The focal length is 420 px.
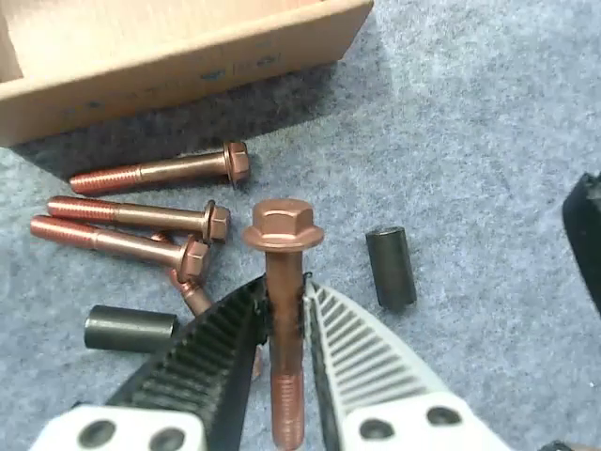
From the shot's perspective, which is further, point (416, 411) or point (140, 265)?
point (140, 265)

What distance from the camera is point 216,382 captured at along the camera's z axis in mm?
87

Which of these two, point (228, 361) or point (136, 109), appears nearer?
point (228, 361)

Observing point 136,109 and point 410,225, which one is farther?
point 410,225

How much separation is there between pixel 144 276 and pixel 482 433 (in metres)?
0.154

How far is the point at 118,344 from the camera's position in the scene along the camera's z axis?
17.3 cm

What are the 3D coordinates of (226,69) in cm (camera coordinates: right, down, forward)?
(-2.8, -6.0, 16.2)

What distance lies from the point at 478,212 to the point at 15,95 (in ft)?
0.643

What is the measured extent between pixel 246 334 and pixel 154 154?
11.4 cm

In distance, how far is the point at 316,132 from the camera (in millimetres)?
197

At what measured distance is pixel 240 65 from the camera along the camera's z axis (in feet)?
0.536

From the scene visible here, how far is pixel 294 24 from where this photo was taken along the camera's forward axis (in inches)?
5.61

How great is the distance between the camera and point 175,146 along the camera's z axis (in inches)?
7.44

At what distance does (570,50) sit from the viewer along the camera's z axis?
215mm

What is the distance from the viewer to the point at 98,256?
0.185 m

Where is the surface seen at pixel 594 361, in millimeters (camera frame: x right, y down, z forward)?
(154, 71, 221)

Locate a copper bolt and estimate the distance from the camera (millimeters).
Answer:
[284, 282], 114 millimeters

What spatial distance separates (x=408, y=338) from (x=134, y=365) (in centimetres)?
12.7
